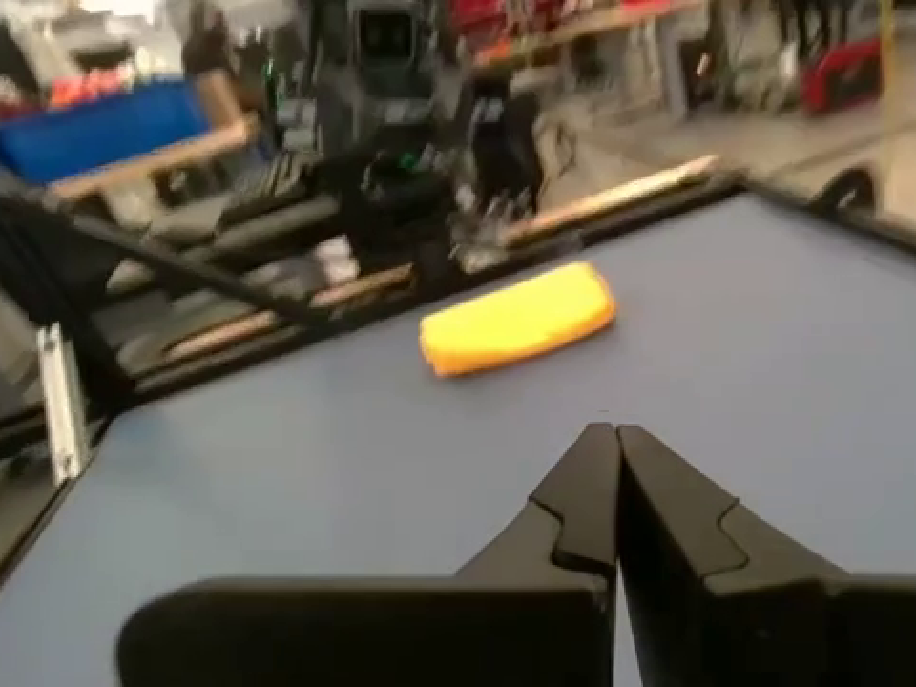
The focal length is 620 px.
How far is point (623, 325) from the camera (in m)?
0.578
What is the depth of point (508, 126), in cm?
51.2
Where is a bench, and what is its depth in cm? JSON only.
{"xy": [892, 399], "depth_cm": 38.6}
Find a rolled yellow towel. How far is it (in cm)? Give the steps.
Position in the image: (518, 317)
Endpoints: (424, 356), (609, 289)
Apparent size = sqrt((609 - 424)**2 + (356 - 289)**2) = 197 px
Physical size ~ 17.9 cm
Depth = focal length * physical size / apparent size = 620 * 17.9 / 197 = 56.3 cm
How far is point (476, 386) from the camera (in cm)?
55.7
